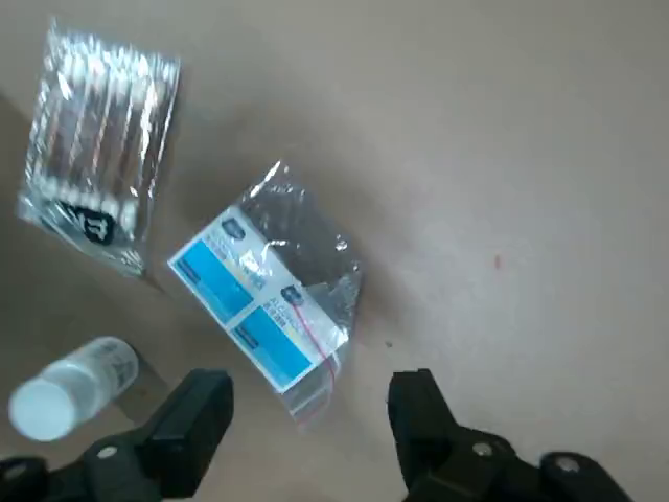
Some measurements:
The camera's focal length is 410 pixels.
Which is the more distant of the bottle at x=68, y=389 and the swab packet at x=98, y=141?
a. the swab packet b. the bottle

a

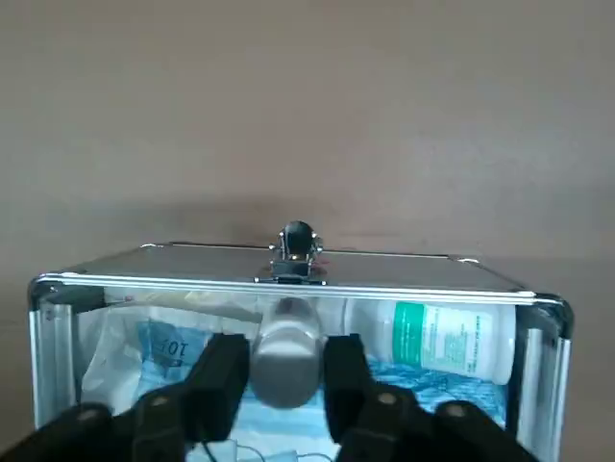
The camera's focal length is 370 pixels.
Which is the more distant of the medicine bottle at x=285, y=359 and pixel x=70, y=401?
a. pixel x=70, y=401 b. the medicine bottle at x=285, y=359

a

